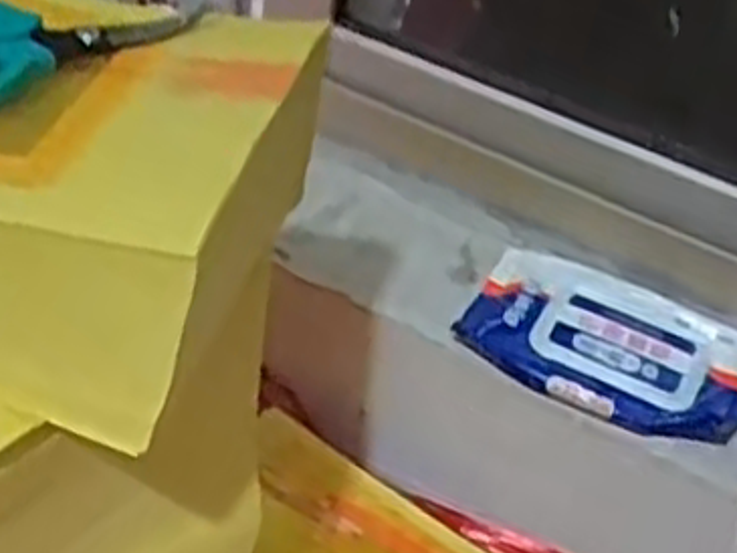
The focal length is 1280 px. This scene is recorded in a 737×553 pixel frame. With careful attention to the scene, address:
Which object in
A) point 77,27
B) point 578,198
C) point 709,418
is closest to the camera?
point 77,27

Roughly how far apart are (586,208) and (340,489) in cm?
23.0

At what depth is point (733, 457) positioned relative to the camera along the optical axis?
2.246 feet

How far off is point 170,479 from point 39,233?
161mm

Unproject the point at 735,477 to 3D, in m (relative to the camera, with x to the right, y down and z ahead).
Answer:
(0.197, 0.108, 0.686)

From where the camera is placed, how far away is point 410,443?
2.570 feet

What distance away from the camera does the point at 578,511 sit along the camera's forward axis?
2.417 feet

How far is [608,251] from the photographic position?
782mm

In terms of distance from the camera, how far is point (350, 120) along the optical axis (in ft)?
2.764

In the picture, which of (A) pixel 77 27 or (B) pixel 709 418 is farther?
(B) pixel 709 418

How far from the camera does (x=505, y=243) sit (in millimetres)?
823

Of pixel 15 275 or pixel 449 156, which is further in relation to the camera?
pixel 449 156

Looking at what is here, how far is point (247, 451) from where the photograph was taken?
589 millimetres

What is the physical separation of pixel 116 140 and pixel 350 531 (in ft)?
1.216

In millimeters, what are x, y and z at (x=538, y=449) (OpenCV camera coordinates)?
(97, 99, 732)

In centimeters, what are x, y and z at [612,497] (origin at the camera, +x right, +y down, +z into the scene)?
(13.8, 12.5, 72.4)

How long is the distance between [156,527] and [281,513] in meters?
0.222

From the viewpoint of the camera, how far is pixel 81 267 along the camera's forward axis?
43.1 centimetres

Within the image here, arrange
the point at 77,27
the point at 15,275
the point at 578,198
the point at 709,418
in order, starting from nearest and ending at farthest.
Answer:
the point at 15,275 < the point at 77,27 < the point at 709,418 < the point at 578,198

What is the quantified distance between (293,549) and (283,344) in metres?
0.146

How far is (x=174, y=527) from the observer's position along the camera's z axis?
22.39 inches
